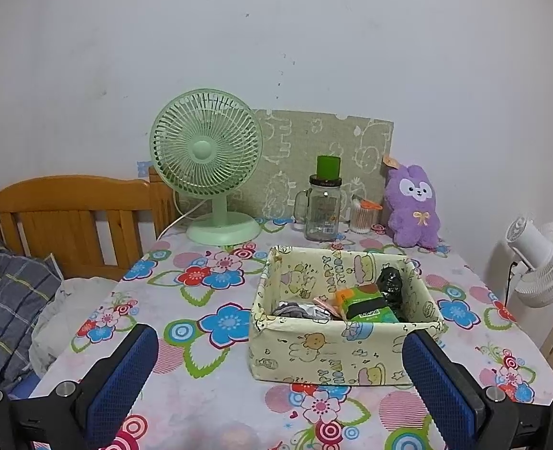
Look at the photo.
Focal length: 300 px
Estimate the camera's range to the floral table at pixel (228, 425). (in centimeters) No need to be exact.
Its depth is about 24 centimeters.
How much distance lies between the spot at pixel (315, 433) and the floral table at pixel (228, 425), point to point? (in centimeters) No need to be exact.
Roughly 9 centimeters.
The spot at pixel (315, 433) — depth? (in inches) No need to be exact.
Close to 9 inches.
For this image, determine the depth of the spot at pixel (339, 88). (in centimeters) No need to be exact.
Maybe 66 centimeters.
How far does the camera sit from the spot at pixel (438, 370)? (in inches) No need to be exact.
3 inches or so.
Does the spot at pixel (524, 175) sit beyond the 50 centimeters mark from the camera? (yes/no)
yes
